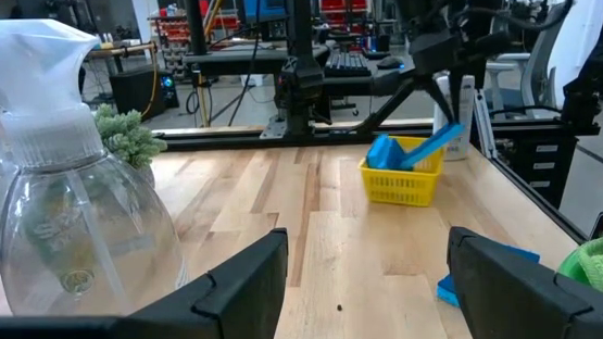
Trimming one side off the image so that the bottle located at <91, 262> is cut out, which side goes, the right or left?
left
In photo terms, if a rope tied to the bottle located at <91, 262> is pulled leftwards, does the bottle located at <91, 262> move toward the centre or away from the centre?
away from the centre
